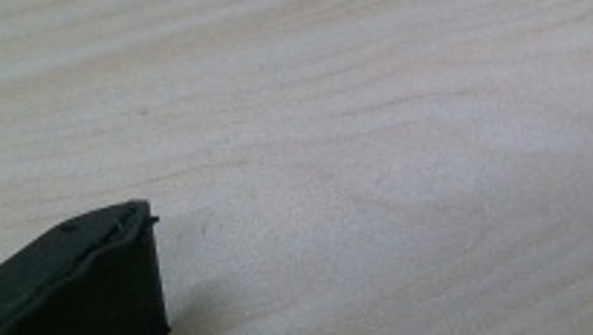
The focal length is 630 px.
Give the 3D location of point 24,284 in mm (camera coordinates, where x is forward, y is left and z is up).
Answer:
(71, 28, -12)

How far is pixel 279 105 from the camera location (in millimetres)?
120

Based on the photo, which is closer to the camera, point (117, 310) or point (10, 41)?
point (117, 310)

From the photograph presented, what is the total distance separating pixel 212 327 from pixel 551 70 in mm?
76

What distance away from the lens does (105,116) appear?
0.408 ft

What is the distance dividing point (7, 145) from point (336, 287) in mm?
67

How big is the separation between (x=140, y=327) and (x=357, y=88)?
0.058 m

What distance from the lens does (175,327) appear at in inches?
4.02

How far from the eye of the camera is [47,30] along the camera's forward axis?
137 mm

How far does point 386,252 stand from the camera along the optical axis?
0.335ft

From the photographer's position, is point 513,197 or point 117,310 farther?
point 513,197

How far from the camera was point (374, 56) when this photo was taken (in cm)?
12.2

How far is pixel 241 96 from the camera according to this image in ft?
0.400

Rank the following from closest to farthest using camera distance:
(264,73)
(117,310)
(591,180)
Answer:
(117,310) → (591,180) → (264,73)

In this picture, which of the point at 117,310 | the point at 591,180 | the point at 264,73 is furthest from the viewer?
the point at 264,73

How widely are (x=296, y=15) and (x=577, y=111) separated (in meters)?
0.058

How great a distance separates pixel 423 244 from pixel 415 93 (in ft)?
0.099

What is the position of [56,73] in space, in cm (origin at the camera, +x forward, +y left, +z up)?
(13.1, 4.5, 1.8)

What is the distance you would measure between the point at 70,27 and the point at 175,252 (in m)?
0.056

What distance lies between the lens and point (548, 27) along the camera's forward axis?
119mm

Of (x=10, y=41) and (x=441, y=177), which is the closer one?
(x=441, y=177)

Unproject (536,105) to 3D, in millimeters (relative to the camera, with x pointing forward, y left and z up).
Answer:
(111, -44, 12)

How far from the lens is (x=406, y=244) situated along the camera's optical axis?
10.2 cm
